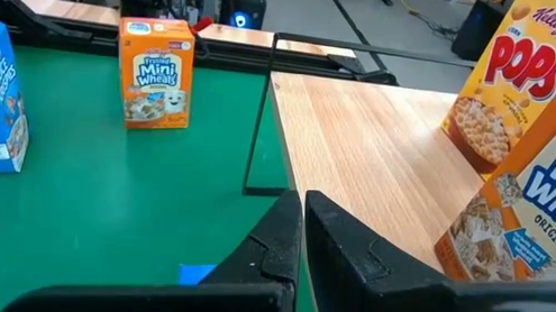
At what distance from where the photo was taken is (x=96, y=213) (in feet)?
1.093

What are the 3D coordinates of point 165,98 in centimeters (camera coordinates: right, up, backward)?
(-12.7, 6.6, -41.2)

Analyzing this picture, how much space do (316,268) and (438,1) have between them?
5373mm

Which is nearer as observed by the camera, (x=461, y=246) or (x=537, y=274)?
(x=537, y=274)

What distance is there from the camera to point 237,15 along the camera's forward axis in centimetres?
193.6

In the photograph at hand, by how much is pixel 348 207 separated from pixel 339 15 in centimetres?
365.9

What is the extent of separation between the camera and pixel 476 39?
10.051 feet

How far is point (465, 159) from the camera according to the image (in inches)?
10.49

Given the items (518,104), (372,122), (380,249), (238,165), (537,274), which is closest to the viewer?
(380,249)

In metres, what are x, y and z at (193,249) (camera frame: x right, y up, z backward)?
(-0.076, -0.084, -0.329)

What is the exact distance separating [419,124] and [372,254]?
0.245m

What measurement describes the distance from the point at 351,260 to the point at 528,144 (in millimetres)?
118

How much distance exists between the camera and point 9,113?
320 millimetres

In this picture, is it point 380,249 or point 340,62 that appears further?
point 340,62

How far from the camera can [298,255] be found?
70mm

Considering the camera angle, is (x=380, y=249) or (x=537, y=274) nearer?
(x=380, y=249)

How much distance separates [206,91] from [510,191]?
434 millimetres

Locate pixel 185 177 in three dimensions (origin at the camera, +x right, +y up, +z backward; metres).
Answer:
(-0.099, -0.023, -0.391)

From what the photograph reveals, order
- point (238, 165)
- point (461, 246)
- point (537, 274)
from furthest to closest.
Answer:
point (238, 165) → point (461, 246) → point (537, 274)

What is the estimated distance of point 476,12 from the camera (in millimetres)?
3109

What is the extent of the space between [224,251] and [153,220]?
7.3 centimetres

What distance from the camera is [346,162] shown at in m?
0.235

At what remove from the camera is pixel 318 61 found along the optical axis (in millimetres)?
647
